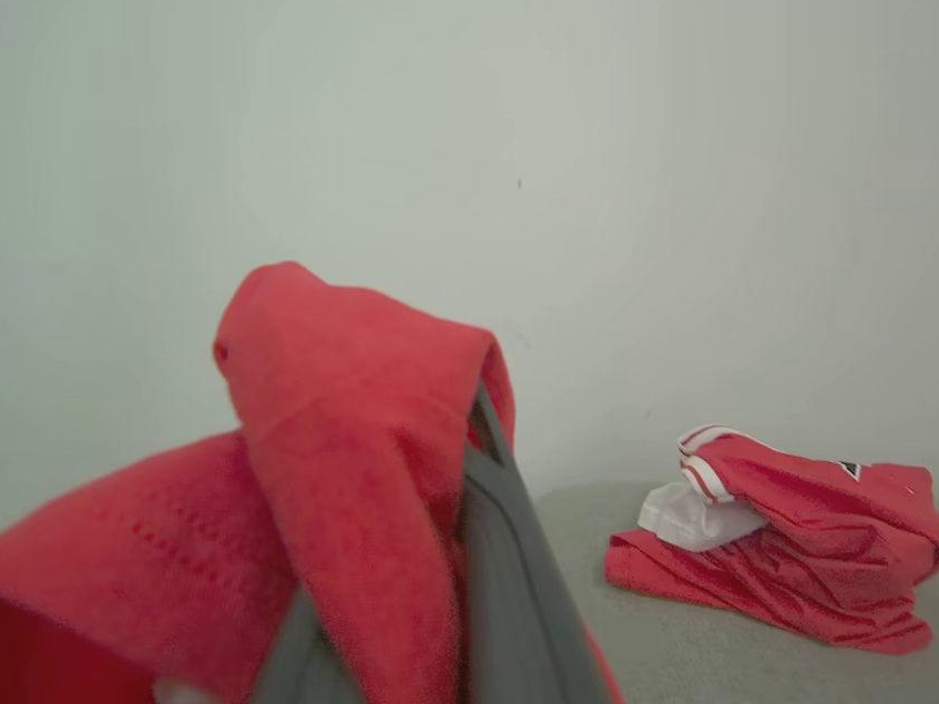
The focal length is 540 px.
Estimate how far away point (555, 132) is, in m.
0.54
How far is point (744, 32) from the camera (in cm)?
50.1
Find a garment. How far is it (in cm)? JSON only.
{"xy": [823, 572], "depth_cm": 30.7}
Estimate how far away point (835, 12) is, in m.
0.49
